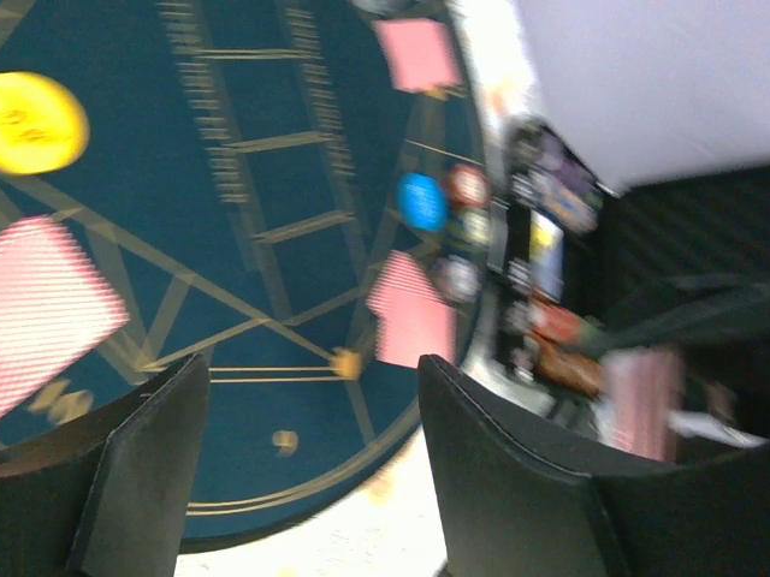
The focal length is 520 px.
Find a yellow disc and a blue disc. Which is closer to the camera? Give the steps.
Yellow disc: at (18, 120), depth ≈ 26.1 cm
Blue disc: at (421, 201), depth ≈ 46.7 cm
Depths: 26.1 < 46.7
Answer: yellow disc
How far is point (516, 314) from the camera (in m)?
0.51
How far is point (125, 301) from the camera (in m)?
0.29
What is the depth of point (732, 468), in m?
0.04
